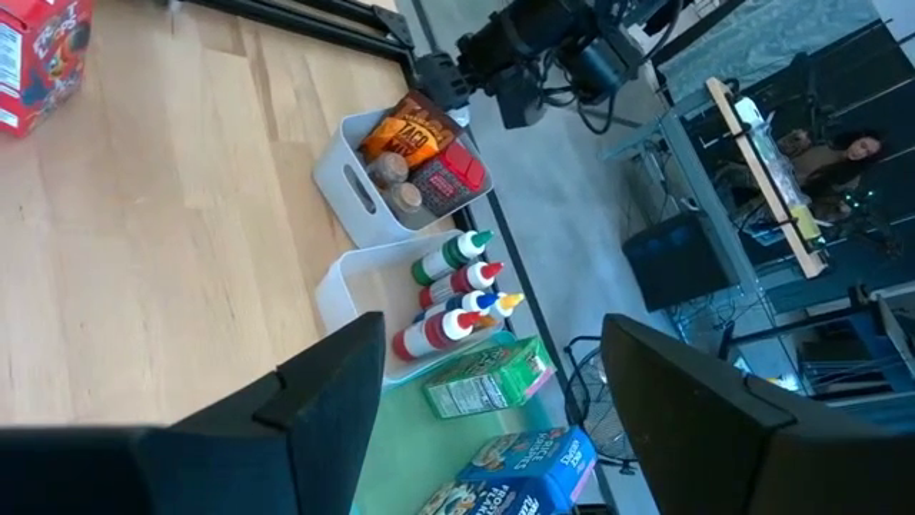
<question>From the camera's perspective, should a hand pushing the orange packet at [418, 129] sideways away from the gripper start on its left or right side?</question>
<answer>Right.</answer>
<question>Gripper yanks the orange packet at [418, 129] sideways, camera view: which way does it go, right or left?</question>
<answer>Right.</answer>
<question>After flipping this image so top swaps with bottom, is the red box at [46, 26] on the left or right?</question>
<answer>Left.</answer>
